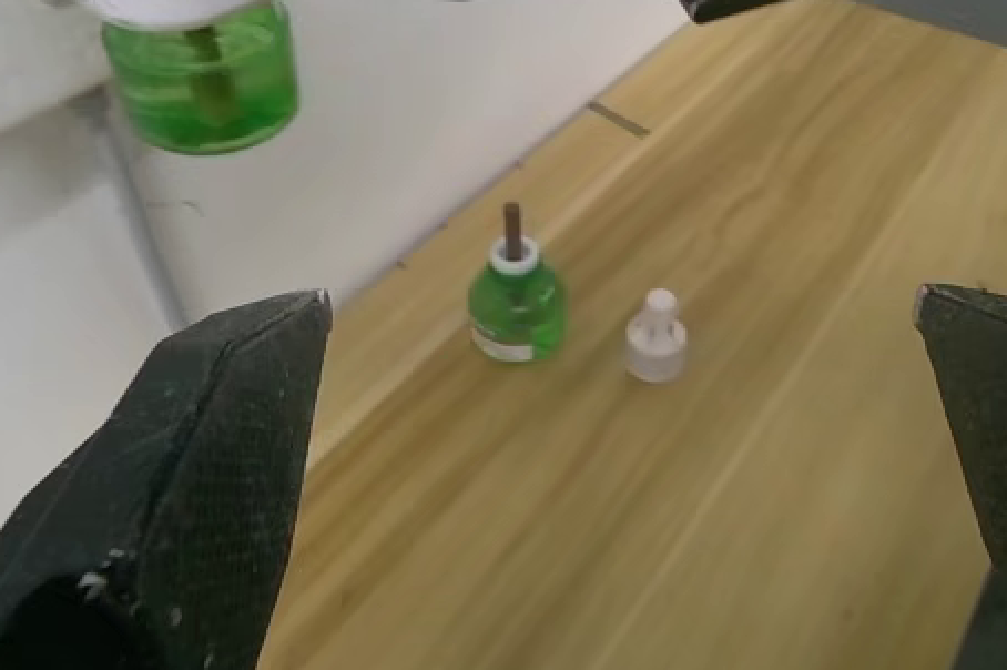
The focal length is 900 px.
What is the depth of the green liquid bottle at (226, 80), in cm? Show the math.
Actual span: about 4.0 cm
Edge pixels: (119, 96), (295, 70)
Apparent span = sqrt((295 - 119)^2 + (96 - 70)^2) = 178 px
Depth = focal length * actual span / apparent span = 900 * 4.0 / 178 = 20.2 cm
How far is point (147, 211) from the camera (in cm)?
29.5
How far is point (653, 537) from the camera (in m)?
0.334
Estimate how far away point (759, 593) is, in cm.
31.8
